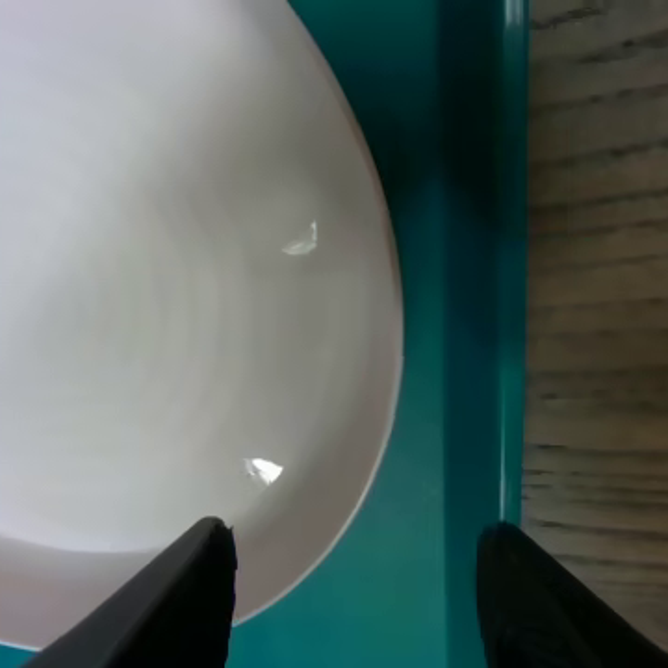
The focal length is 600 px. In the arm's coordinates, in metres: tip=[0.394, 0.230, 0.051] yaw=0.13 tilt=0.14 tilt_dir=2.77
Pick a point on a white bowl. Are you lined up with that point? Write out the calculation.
White bowl: pixel (84, 314)
Spot straight below the gripper: (377, 425)
Offset right in the picture: about -0.070 m
Offset up in the picture: about 0.020 m
Picture right, in the arm's axes = (cos(yaw), sin(yaw)) = (cos(0.13), sin(0.13)) = (0.992, 0.130)
Picture up, in the arm's axes = (-sin(yaw), cos(yaw)) = (-0.130, 0.992)
Move = offset right * picture right + offset up * picture up = -0.070 * (0.992, 0.130) + 0.020 * (-0.130, 0.992) = (-0.072, 0.011) m
Goal = tip + move = (0.394, 0.230) + (-0.072, 0.011) = (0.322, 0.241) m
Distance to move = sqrt((-0.072)^2 + 0.011^2) = 0.073 m
Lined up (within 0.02 m)? 0.073 >= 0.02, so no
